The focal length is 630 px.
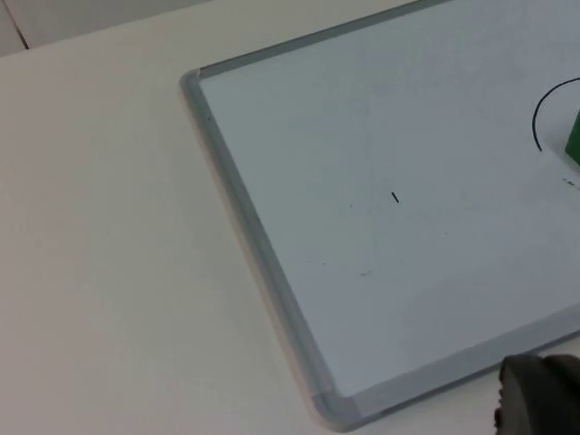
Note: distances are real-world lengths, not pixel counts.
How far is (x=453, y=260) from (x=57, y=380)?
28.9cm

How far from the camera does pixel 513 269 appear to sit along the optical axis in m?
0.451

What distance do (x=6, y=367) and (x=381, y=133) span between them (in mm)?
348

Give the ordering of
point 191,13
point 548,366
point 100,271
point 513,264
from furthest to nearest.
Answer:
1. point 191,13
2. point 100,271
3. point 513,264
4. point 548,366

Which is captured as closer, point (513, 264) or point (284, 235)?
point (513, 264)

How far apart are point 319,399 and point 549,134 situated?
0.300 m

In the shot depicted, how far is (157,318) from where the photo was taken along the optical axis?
45.8cm

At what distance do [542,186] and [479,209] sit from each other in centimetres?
5.5

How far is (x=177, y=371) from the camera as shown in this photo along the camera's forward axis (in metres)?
0.429

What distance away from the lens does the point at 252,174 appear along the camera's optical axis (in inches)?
21.30

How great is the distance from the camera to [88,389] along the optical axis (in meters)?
0.427

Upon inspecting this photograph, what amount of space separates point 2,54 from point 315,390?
1.760 ft

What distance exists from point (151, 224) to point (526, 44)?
0.393m

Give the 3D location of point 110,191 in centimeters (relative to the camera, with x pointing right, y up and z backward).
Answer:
(-15.4, 2.3, -54.9)

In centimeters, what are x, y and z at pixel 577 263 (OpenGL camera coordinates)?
(20.2, -3.3, -44.9)

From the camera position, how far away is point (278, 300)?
0.455m

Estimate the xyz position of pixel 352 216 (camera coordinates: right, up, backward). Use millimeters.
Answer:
(49, 0, -498)

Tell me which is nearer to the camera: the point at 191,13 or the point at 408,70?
the point at 408,70

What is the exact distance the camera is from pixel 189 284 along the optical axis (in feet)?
1.559

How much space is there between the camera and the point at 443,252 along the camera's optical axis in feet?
1.532

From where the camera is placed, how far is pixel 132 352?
442mm

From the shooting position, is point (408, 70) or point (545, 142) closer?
point (545, 142)

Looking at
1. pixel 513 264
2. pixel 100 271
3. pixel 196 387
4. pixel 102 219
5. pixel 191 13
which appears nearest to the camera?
pixel 196 387
